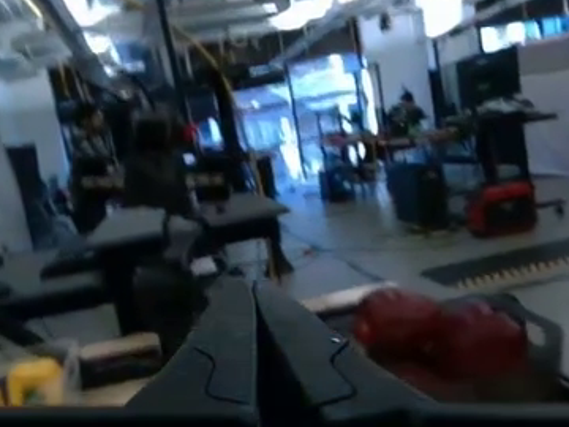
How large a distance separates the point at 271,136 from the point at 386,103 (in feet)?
4.06

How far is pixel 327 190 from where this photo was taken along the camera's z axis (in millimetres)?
5545

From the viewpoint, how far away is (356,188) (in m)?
5.53

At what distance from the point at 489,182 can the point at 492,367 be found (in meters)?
4.31

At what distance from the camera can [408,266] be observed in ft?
12.21

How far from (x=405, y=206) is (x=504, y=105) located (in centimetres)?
113.5

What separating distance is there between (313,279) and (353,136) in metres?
2.30

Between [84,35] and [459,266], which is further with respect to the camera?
[84,35]

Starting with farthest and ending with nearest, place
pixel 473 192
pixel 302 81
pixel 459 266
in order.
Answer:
pixel 302 81 → pixel 473 192 → pixel 459 266

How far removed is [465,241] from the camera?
13.579 ft

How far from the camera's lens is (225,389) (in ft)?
0.20

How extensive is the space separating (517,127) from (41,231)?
4220 millimetres

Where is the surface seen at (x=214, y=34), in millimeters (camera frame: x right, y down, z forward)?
(-711, -1796, 5097)

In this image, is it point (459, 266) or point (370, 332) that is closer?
point (370, 332)

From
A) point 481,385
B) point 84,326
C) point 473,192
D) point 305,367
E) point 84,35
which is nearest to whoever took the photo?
point 305,367

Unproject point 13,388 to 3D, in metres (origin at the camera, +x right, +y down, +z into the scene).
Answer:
(-0.327, 0.212, 0.577)

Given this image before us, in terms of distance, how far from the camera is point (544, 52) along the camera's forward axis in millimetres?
5261

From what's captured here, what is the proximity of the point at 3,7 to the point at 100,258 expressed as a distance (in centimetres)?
335.4

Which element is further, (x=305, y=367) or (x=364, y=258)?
(x=364, y=258)

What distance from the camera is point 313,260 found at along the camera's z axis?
4142mm

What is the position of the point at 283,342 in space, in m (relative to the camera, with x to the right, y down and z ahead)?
(0.000, 0.019, 0.079)

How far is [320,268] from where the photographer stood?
3.90 meters

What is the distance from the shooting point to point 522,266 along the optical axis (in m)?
3.47
